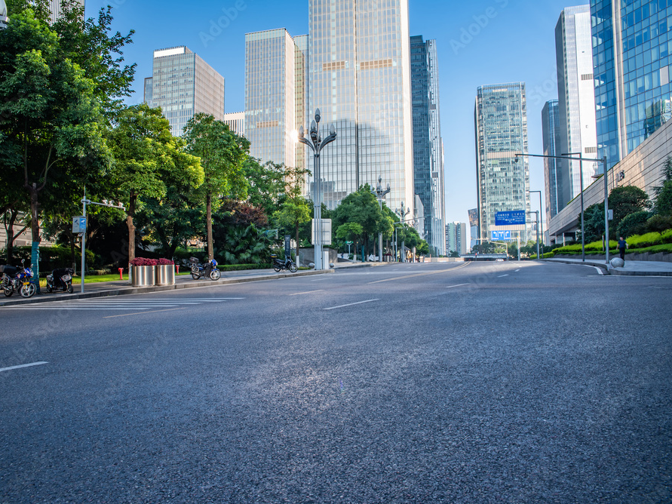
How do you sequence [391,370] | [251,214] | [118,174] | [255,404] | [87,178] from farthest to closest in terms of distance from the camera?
1. [251,214]
2. [118,174]
3. [87,178]
4. [391,370]
5. [255,404]

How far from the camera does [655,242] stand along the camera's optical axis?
1204 inches

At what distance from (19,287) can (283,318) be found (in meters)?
13.0

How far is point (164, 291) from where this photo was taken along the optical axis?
17.8 m

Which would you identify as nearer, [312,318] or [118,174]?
[312,318]

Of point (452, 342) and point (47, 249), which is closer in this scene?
point (452, 342)

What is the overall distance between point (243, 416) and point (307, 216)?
44009mm

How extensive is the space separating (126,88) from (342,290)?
53.3ft

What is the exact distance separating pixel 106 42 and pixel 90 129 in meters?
7.40

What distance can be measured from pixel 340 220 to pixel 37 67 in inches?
2466

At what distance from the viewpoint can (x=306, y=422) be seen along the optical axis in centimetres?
275

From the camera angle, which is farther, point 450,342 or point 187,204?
point 187,204

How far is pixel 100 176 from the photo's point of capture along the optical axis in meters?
17.6

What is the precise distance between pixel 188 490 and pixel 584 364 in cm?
366

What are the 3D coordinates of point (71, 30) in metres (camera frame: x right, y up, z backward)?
(-11.46, 9.58, -18.60)

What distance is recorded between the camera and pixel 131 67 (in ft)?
69.1

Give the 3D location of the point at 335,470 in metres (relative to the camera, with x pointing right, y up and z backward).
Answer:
(0.00, -1.05, -2.12)

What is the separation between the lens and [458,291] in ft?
39.2

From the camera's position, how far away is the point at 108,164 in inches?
644

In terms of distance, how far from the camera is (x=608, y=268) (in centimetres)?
2257

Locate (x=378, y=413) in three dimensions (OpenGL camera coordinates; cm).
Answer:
(28, -106, -290)

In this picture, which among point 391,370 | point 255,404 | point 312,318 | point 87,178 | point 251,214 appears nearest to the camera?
point 255,404

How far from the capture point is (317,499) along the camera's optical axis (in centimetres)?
187
